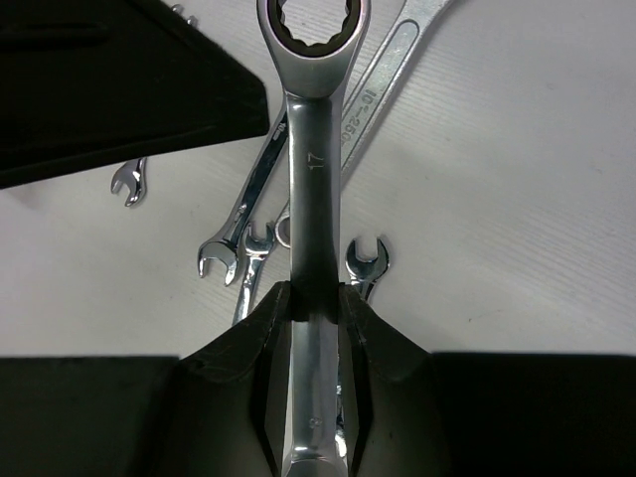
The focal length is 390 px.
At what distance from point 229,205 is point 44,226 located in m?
0.181

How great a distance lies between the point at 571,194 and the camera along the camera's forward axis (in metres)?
0.215

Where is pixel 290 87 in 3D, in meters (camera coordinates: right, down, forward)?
(-0.007, -0.046, 0.120)

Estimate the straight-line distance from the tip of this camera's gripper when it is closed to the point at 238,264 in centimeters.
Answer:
14.2

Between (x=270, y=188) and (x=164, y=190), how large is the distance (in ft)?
0.285

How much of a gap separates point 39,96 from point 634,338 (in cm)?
28.0

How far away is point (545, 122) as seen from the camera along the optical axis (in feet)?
0.709

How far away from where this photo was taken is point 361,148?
24.6cm

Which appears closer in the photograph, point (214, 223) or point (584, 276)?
point (584, 276)

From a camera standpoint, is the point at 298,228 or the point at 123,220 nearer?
the point at 298,228

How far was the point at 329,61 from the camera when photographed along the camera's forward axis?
114mm

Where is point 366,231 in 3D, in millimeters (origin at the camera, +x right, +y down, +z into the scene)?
(33, -4, 251)

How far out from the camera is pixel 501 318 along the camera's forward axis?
23.2 cm

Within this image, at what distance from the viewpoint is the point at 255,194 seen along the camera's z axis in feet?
0.888

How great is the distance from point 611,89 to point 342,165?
150mm

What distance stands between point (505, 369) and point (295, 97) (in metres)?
0.106

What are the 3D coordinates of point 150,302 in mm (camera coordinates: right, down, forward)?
(-129, 52, 307)

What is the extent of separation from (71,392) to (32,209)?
379 mm

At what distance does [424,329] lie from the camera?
24.6cm

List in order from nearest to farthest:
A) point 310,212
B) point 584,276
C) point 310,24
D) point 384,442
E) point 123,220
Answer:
point 384,442
point 310,212
point 584,276
point 310,24
point 123,220

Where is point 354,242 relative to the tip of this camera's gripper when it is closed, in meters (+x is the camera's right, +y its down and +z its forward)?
(0.026, -0.017, 0.104)

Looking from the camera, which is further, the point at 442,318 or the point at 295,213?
the point at 442,318

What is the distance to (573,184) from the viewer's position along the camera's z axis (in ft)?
0.704

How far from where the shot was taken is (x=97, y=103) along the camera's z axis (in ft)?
0.251

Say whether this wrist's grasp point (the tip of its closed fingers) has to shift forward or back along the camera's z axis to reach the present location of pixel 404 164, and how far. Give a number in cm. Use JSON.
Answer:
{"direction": "forward", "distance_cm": 9.1}

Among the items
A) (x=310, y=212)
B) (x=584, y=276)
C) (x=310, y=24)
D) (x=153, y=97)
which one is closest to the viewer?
(x=153, y=97)

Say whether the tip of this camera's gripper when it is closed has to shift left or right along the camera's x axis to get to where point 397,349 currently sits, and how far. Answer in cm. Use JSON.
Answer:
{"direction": "right", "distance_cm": 1.8}
